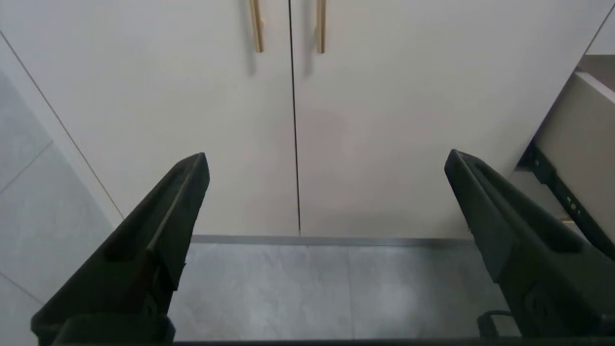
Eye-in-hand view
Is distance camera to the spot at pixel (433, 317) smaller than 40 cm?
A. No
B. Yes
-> A.
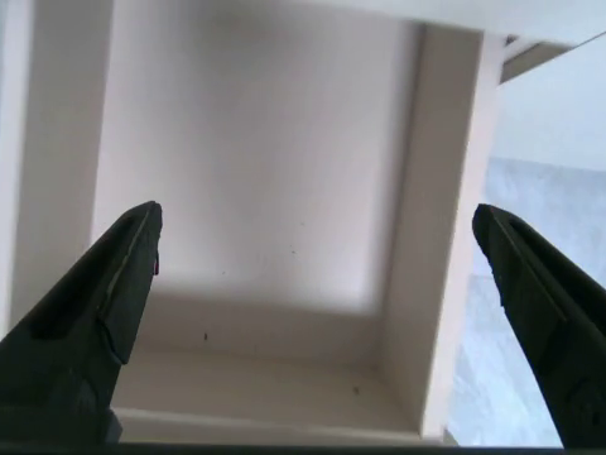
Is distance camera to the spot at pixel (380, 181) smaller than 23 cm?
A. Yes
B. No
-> B.
